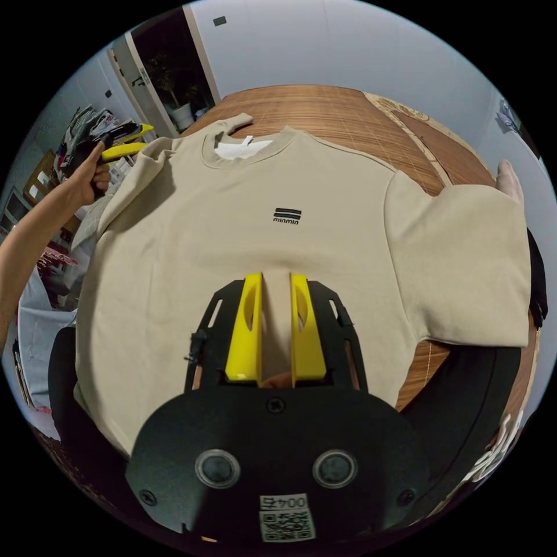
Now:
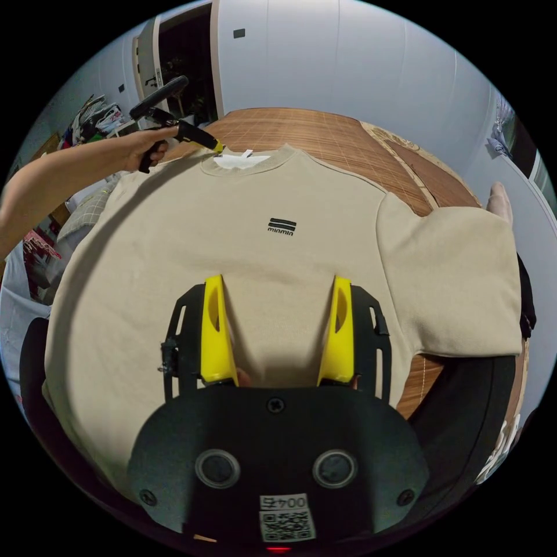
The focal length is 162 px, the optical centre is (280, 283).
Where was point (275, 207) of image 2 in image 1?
[280, 196]
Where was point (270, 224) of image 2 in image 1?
[275, 214]
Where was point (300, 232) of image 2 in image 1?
[306, 220]
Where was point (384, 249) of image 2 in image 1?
[392, 234]
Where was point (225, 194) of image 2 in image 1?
[230, 186]
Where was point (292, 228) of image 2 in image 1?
[297, 216]
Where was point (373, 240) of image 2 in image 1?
[381, 224]
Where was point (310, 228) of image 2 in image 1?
[316, 216]
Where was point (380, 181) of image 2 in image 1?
[389, 158]
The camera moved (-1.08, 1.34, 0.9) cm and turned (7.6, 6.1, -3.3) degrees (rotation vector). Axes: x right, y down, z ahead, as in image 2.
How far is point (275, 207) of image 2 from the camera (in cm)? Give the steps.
Match in image 1: (280, 196)
Lens distortion: too large to triangulate
Depth ≈ 22.6 cm
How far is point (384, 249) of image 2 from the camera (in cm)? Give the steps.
Match in image 1: (392, 234)
Lens distortion: too large to triangulate
Depth ≈ 18.5 cm
